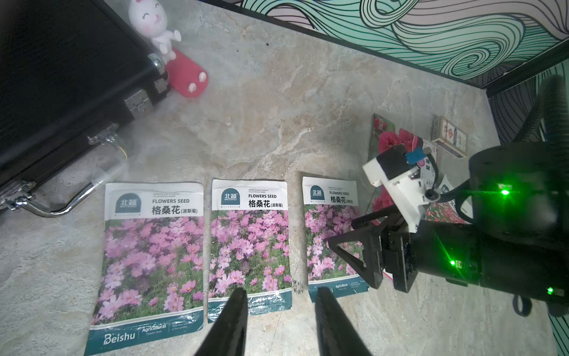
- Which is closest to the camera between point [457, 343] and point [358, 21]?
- Point [457, 343].
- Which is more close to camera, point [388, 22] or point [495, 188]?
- Point [495, 188].
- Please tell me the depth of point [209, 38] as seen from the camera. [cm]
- 34 cm.
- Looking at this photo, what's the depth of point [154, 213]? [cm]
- 25 cm.
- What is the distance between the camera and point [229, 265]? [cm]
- 27 cm.
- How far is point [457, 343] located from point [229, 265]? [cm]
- 43 cm.
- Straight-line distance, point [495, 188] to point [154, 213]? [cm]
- 35 cm.
